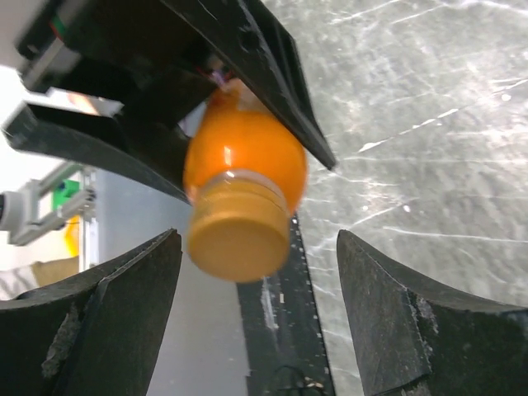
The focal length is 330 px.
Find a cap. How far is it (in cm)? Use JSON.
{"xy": [239, 230], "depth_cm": 11.6}
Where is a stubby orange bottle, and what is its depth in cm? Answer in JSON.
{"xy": [244, 173], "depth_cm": 13.4}
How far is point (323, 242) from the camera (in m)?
0.40
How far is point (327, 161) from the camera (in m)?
0.17
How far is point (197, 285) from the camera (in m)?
0.51
